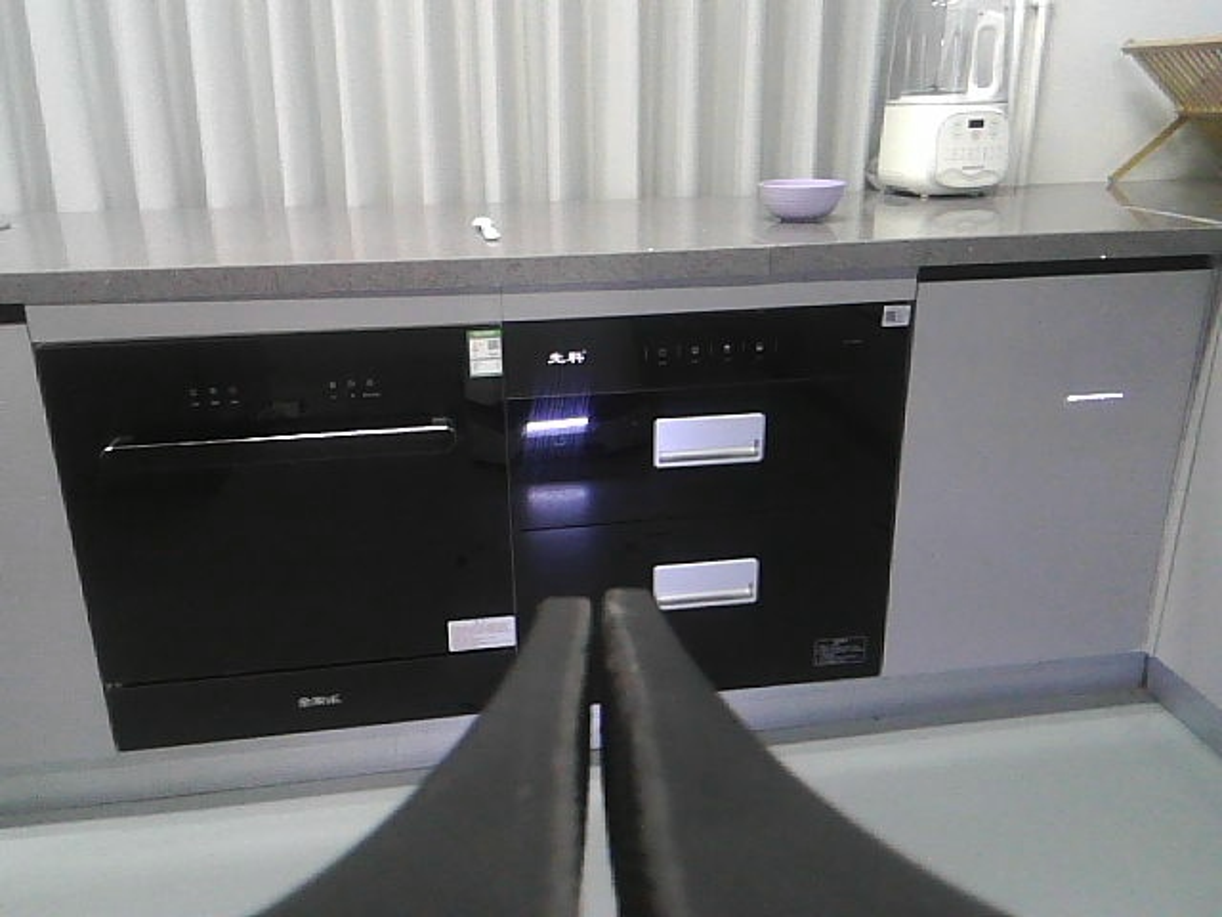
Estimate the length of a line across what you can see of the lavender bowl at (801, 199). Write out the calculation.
True span ~ 11.3 cm
Opposite edges: (762, 199), (839, 199)
Span in the image = 839 - 762 = 77 px
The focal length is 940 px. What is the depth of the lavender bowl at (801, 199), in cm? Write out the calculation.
Depth = focal length * true span / span in the image = 940 * 11.3 / 77 = 137.9 cm
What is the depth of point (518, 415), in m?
1.297
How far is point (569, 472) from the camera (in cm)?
133.8
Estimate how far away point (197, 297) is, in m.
1.184
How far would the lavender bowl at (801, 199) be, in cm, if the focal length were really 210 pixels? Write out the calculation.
Depth = focal length * true span / span in the image = 210 * 11.3 / 77 = 30.8 cm
